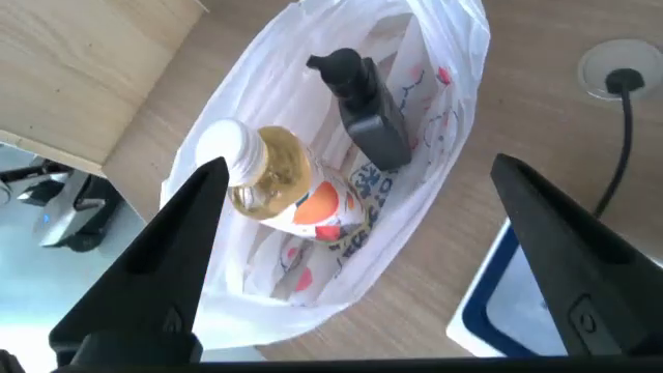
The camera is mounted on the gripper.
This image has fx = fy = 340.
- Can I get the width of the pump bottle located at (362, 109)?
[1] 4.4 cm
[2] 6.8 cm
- 1
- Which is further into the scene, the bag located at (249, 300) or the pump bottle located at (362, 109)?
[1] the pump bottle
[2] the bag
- 2
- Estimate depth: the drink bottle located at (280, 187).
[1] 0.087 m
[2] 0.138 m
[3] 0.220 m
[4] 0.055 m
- 3
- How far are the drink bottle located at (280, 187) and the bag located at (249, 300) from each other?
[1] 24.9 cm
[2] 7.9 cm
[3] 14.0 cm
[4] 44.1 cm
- 3
